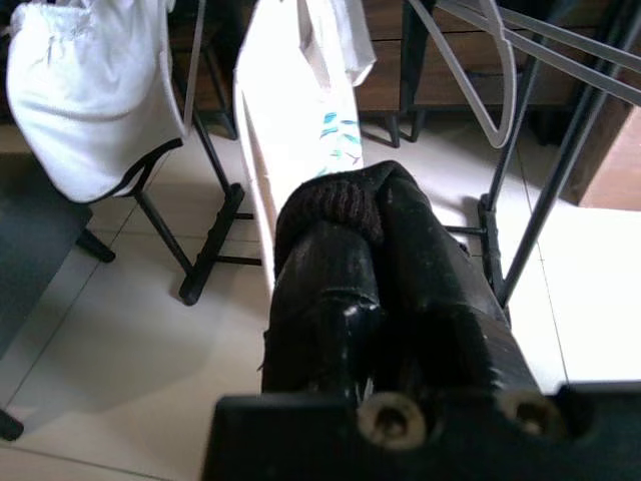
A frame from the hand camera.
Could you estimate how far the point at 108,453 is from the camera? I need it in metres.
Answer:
0.790 metres
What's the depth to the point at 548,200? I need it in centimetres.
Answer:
63.8 centimetres
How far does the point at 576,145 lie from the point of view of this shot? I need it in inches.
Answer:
22.8 inches
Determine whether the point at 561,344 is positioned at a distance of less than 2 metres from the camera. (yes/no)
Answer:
yes
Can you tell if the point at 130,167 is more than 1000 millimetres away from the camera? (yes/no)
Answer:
no
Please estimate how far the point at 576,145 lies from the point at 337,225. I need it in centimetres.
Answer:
64.1 centimetres
